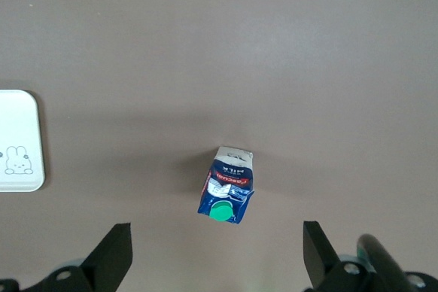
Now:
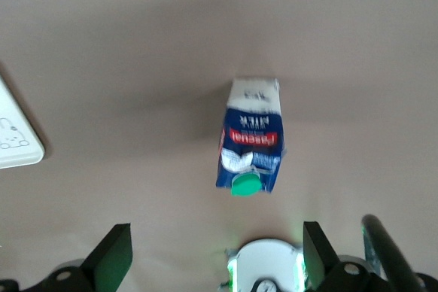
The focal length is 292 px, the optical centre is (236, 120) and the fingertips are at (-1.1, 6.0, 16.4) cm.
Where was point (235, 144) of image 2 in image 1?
[218, 179]
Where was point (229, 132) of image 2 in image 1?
[214, 172]
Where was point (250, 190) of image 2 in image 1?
[224, 214]
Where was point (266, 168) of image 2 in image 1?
[238, 198]
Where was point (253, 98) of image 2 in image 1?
[234, 157]
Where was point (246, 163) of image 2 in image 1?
[225, 191]
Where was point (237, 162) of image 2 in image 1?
[219, 189]
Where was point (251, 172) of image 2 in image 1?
[227, 199]
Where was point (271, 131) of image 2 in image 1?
[244, 177]
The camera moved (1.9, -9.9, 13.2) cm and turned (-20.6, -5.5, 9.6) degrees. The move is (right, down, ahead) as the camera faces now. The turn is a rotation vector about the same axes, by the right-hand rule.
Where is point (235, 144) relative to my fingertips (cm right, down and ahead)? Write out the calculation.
Match in image 1: (218, 179)
Lens distortion: small
Without the rotation = (218, 179) rotated by (20.6, 5.5, -9.6) degrees = (247, 73)
Shift in y = 73 - 144 = -71 px
Pixels from centre = 73 - 120 = -47 px
Depth = (focal length · move down - pixels from centre · move ahead) / shift = (292 · (-9.9) - (-47) · 13.2) / (-71) = (-2890.8 - (-620.4)) / (-71) = -2270.4 / (-71) = 32.0 cm
Right of the camera = (x - centre x) · depth / focal length = (235 - 236) · 32.0 / 292 = -0.1 cm
Down from the camera = (y - centre y) · depth / focal length = (144 - 120) · 32.0 / 292 = 2.6 cm
From the fingertips = (right, down, depth) - fingertips = (-0.1, 2.6, 32.0) - (-1.1, 6.0, 16.4) = (1.0, -3.4, 15.6) cm
Would the fingertips close on that exact spot? no
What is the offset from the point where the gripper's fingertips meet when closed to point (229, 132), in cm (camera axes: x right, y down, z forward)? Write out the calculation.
Match in image 1: (214, 172)
Lens distortion: small
Without the rotation = (214, 172) rotated by (20.6, 5.5, -9.6) degrees = (242, 67)
Shift in y = 67 - 132 = -65 px
Pixels from centre = 67 - 120 = -53 px
Depth = (focal length · move down - pixels from centre · move ahead) / shift = (292 · (-9.9) - (-53) · 13.2) / (-65) = (-2890.8 - (-699.6)) / (-65) = -2191.2 / (-65) = 33.7 cm
Right of the camera = (x - centre x) · depth / focal length = (229 - 236) · 33.7 / 292 = -0.8 cm
Down from the camera = (y - centre y) · depth / focal length = (132 - 120) · 33.7 / 292 = 1.4 cm
From the fingertips = (right, down, depth) - fingertips = (-0.8, 1.4, 33.7) - (-1.1, 6.0, 16.4) = (0.3, -4.6, 17.3) cm
Would the fingertips close on that exact spot? no
